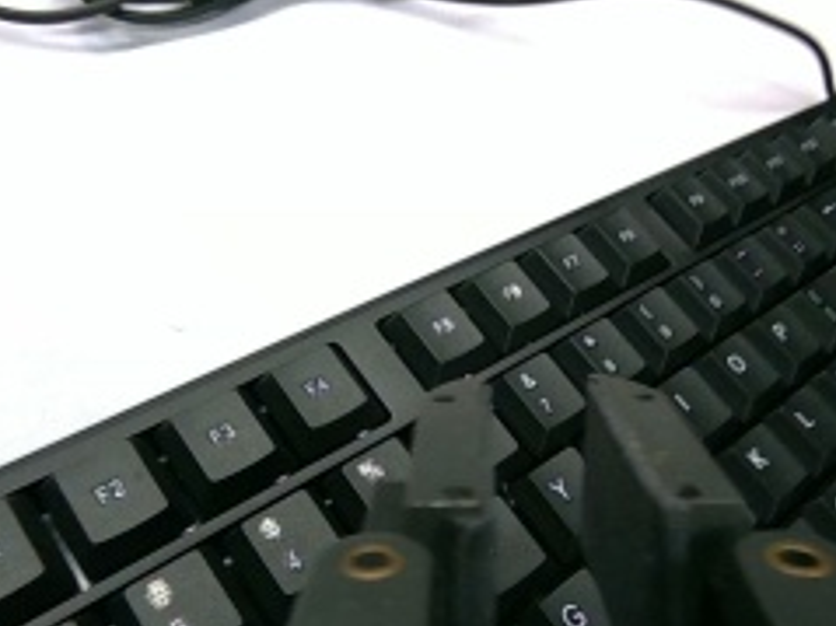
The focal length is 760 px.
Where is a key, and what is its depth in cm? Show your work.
Pixel: (323, 410)
Edge pixels: (292, 361), (345, 439)
Apparent size = sqrt((345 - 292)**2 + (439 - 361)**2) = 94 px
Actual size ~ 1.7 cm
Distance from the camera = focal length * actual size / apparent size = 760 * 1.7 / 94 = 13.7 cm
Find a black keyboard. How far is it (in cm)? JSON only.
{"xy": [802, 281], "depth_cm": 19.7}
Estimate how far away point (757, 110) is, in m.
0.268
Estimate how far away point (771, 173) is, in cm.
21.1
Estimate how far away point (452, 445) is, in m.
0.088
